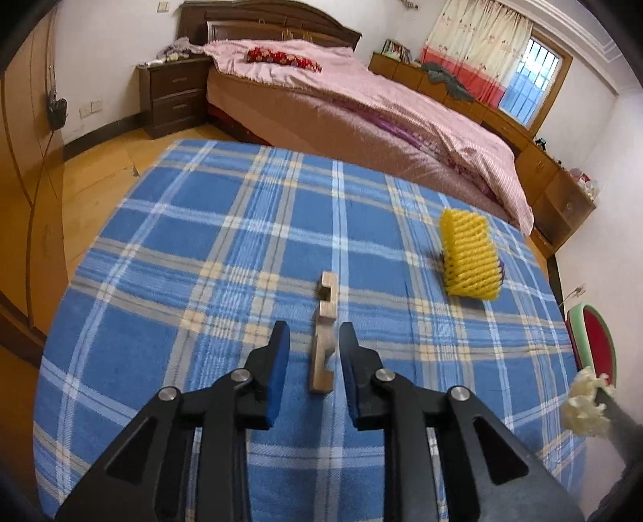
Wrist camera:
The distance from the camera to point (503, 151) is 1.150 m.
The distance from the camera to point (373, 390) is 0.073 m.
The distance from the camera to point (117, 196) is 0.843 m.
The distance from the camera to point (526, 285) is 0.239 m.
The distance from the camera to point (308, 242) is 0.185 m.
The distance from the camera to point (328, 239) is 0.191 m.
